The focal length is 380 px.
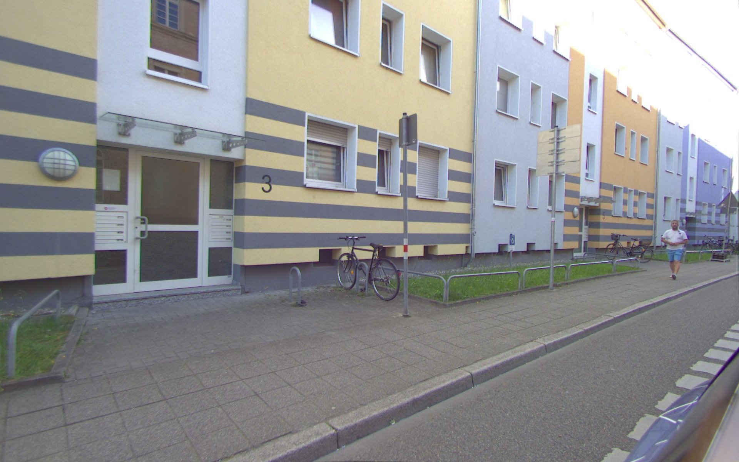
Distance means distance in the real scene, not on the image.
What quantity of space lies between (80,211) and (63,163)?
62cm

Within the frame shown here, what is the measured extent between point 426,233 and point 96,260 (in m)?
6.86

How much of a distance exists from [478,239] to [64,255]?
9.54m

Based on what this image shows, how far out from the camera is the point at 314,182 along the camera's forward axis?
7.82 m

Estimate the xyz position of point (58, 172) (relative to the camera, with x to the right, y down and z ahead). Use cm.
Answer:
(-387, -66, 483)

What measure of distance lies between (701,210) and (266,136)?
2842cm

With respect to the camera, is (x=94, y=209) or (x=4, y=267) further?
(x=94, y=209)

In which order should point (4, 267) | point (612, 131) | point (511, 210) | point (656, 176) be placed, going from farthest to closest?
point (656, 176) → point (612, 131) → point (511, 210) → point (4, 267)

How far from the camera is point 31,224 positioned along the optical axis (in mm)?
4730

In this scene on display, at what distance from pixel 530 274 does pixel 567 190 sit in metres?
6.59

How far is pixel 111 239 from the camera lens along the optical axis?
5632mm

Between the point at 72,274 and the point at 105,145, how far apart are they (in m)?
1.82

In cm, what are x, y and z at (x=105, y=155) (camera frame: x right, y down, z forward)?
(-377, -99, 555)

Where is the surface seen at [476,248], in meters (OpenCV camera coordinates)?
(3.26, 0.60, 11.13)

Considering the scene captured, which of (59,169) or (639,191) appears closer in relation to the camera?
(59,169)

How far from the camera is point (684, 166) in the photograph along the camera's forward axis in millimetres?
23316

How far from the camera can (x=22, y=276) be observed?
15.3 feet

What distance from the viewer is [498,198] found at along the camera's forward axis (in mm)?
12397

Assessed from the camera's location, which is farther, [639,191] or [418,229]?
[639,191]

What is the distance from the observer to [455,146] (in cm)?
1039

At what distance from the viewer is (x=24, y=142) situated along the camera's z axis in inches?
183

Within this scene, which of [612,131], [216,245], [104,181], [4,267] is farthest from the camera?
[612,131]

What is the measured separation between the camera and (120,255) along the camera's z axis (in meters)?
5.73
